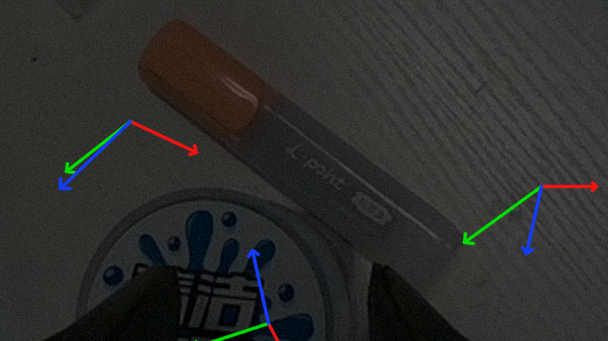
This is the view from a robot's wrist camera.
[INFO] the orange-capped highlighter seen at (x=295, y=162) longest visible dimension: 117 millimeters.
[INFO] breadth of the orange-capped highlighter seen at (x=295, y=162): 25 millimeters.
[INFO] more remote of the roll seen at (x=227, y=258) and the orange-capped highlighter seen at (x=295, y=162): The orange-capped highlighter.
